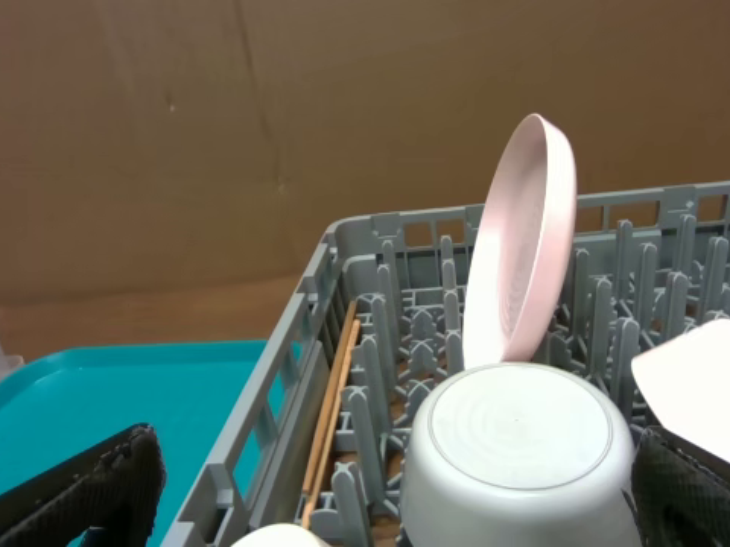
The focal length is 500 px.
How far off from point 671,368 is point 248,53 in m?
0.500

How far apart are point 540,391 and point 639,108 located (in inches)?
17.31

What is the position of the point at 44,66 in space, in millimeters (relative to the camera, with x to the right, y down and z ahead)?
(-351, -228, 560)

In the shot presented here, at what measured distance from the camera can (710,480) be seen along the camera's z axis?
0.228 feet

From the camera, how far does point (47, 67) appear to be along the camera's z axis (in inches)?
22.06

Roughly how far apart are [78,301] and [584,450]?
2.191 ft

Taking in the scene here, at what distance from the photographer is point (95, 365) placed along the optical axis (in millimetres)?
503

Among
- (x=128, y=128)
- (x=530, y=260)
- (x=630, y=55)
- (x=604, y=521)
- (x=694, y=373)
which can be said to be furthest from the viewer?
(x=128, y=128)

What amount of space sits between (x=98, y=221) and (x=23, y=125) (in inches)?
5.13

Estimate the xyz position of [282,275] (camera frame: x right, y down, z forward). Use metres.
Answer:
(-0.106, 0.003, 0.647)

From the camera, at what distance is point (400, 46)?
1.701 ft

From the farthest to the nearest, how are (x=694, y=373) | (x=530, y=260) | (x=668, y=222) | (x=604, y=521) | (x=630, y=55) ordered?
(x=630, y=55) → (x=668, y=222) → (x=530, y=260) → (x=694, y=373) → (x=604, y=521)

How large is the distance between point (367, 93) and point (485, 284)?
0.904 feet

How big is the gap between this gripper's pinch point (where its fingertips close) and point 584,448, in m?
0.133

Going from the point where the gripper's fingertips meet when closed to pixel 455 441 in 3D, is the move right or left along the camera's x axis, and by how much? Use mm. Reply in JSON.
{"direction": "right", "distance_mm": 33}

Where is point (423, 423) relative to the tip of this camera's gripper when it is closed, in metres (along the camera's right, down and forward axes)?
(0.021, 0.033, 0.128)

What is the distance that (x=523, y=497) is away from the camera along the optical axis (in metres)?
0.179

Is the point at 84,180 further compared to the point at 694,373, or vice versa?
the point at 84,180

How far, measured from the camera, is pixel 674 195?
44.0 cm

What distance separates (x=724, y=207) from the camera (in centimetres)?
43.8

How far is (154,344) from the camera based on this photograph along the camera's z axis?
536 millimetres

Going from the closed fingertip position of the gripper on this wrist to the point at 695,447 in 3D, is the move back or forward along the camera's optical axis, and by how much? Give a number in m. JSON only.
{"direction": "back", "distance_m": 0.017}

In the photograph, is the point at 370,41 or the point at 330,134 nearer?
the point at 370,41

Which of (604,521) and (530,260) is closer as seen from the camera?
(604,521)

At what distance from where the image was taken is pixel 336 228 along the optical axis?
48.0 centimetres

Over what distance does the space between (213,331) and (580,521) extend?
43.9 cm

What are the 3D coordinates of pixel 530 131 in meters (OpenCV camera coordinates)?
(0.111, -0.095, 0.324)
